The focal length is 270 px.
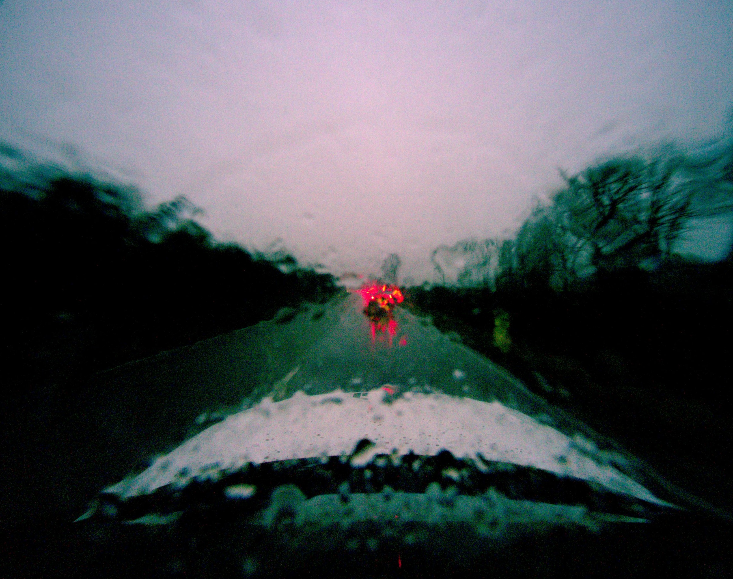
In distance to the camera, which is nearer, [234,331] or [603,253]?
[234,331]

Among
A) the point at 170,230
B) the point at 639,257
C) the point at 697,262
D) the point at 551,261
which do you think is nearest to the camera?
the point at 170,230

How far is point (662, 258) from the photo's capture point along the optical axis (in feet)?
82.9

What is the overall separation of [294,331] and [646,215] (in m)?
34.7

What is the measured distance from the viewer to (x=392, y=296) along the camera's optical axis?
17.1m

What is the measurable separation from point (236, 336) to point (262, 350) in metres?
2.80

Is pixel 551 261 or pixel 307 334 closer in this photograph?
pixel 307 334

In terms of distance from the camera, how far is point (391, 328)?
55.1 feet

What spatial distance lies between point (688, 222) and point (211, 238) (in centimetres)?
3858

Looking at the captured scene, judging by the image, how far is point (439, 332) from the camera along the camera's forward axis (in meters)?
9.55

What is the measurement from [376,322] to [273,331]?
7.44 meters

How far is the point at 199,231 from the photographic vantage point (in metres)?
17.4

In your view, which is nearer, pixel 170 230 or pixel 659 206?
pixel 170 230

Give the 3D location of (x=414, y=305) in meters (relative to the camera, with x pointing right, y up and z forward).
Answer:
(3.57, -1.46, 22.90)

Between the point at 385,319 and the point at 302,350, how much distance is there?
10087 millimetres

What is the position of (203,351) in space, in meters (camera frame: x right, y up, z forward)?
(-4.31, -1.62, 7.02)

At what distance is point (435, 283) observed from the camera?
35.4 metres

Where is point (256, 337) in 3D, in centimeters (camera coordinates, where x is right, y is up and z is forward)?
(-379, -162, 904)

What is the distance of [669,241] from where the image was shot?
2518 centimetres

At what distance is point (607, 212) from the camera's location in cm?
2540

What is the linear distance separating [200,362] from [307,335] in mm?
3678

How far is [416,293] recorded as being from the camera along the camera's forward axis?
4407 centimetres

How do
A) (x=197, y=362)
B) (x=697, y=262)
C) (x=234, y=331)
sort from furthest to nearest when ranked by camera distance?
(x=697, y=262) → (x=234, y=331) → (x=197, y=362)
